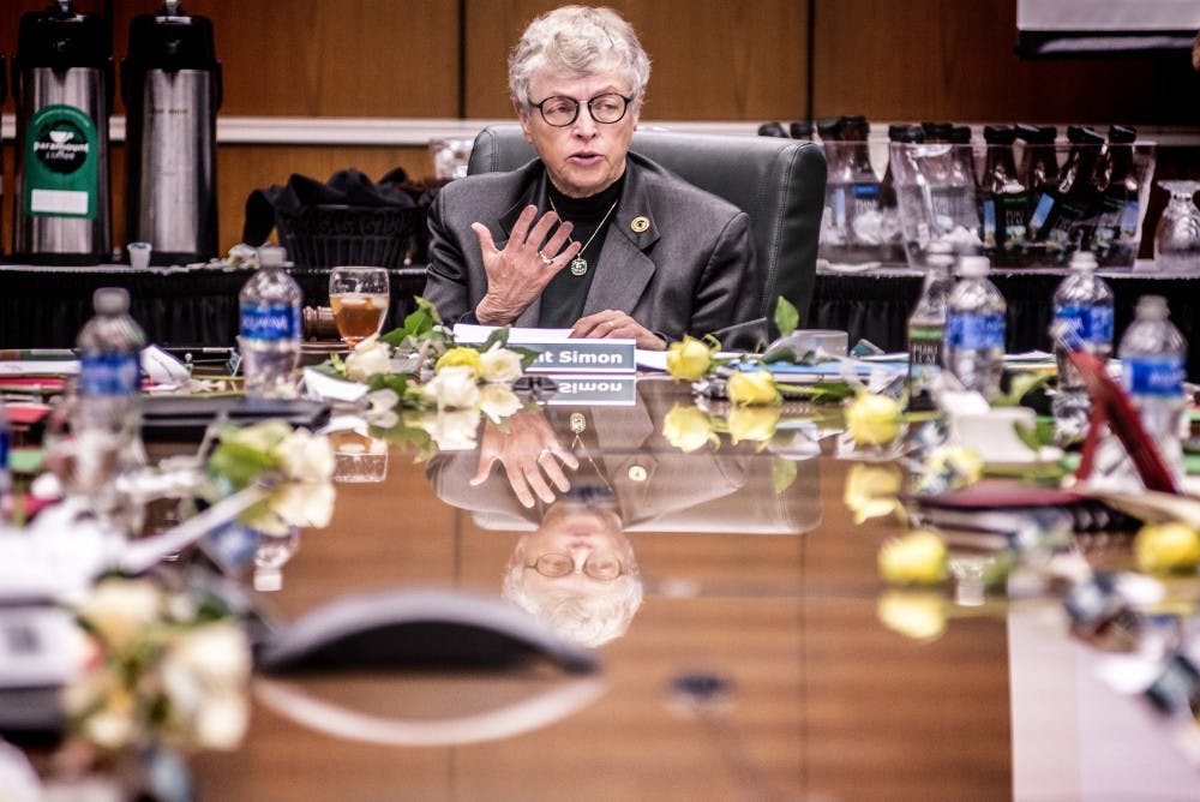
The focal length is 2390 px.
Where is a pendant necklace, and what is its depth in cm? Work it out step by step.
Pixel: (579, 257)
Edge pixels: (574, 275), (617, 198)
Span in pixels = √((617 - 574)² + (275 - 198)²) = 88 px
Physical span ≈ 14.2 cm
Depth = focal length · physical span / span in pixels = 2390 · 14.2 / 88 = 385.7 cm
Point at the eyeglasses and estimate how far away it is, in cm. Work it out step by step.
Pixel: (571, 108)
Edge pixels: (535, 108), (628, 106)
Span in pixels = √((628 - 535)² + (108 - 106)²) = 93 px
Physical span ≈ 14.5 cm
Depth = focal length · physical span / span in pixels = 2390 · 14.5 / 93 = 372.6 cm
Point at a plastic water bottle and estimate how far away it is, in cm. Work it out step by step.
Pixel: (107, 393)
Edge pixels: (100, 489), (117, 287)
Span in pixels = √((117 - 100)² + (489 - 287)²) = 203 px
Physical span ≈ 20.3 cm
Depth = focal length · physical span / span in pixels = 2390 · 20.3 / 203 = 239.0 cm
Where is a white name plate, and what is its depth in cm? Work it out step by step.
Pixel: (582, 357)
Edge pixels: (522, 347), (633, 357)
Span in pixels = √((633 - 522)² + (357 - 347)²) = 111 px
Physical span ≈ 15.0 cm
Depth = focal length · physical span / span in pixels = 2390 · 15.0 / 111 = 323.0 cm
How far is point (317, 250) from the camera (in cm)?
441.5
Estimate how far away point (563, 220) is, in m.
3.902
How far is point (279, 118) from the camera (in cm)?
551.9
